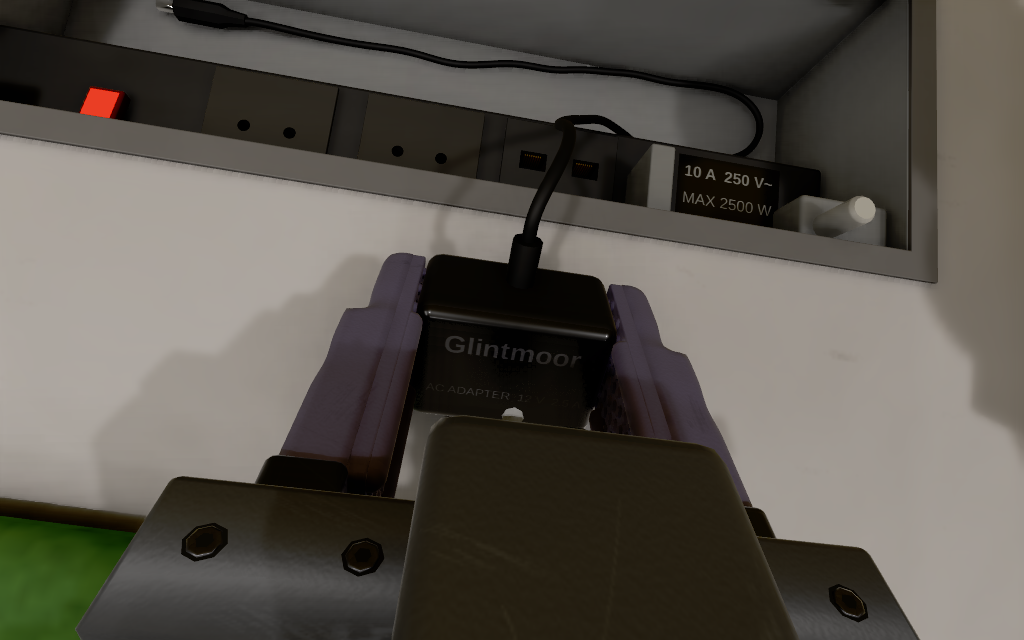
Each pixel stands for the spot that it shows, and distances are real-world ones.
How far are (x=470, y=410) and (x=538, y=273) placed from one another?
4.1cm

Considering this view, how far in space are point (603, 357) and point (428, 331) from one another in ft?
0.142

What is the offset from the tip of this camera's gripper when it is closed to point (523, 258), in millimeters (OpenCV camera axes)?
(3, -13, -21)

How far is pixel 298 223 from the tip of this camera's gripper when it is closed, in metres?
0.080

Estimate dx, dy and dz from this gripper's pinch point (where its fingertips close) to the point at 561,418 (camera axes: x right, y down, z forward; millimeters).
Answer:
(13, 29, -11)

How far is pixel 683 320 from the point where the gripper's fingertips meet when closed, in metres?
0.070

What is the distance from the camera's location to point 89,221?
175 mm

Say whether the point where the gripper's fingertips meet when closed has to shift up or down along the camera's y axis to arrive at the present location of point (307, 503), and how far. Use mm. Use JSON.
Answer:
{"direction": "down", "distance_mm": 25}

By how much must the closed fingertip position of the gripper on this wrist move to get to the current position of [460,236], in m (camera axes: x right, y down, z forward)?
(-0.017, -0.026, 0.031)

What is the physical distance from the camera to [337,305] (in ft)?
0.592

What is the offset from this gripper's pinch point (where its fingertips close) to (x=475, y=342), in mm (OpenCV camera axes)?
(-9, 8, -25)

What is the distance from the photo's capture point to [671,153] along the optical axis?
0.731 ft

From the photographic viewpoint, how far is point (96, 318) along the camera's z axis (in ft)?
0.562

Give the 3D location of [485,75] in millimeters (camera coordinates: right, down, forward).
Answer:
(-14, -132, 299)

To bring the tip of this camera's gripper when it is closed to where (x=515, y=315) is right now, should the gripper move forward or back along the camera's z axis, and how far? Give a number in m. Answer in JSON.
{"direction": "back", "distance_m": 0.026}

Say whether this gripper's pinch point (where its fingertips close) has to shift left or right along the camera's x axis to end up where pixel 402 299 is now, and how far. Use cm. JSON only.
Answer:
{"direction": "left", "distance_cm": 2.5}

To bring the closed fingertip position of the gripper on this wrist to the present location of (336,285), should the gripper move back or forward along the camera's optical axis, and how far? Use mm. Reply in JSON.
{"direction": "forward", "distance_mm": 23}

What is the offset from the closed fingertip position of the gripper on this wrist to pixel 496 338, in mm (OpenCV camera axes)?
(-3, 7, -25)

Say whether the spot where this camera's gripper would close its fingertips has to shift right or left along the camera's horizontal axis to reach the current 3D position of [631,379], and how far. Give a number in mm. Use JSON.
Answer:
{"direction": "right", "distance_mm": 26}

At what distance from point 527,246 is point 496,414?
4.5 cm
